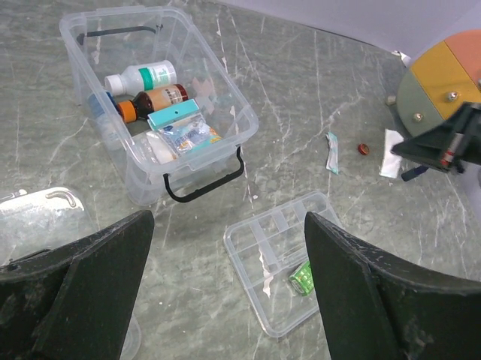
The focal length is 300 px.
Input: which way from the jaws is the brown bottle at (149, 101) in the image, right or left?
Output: Left.
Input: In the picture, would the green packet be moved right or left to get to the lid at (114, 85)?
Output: Left.
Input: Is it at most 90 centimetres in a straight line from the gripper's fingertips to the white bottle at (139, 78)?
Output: Yes.
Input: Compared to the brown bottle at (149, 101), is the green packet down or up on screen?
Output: Down.
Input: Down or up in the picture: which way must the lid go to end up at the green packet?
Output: Down.
